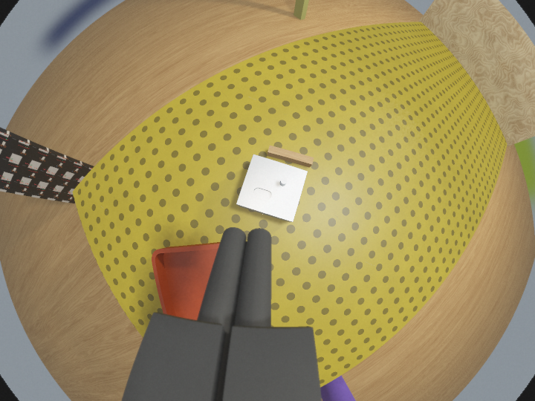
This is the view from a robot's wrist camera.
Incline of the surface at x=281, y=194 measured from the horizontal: 0 deg
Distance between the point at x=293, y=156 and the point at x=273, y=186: 3 in
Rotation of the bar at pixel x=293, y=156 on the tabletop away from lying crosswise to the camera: 15 deg
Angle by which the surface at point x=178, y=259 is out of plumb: 90 deg
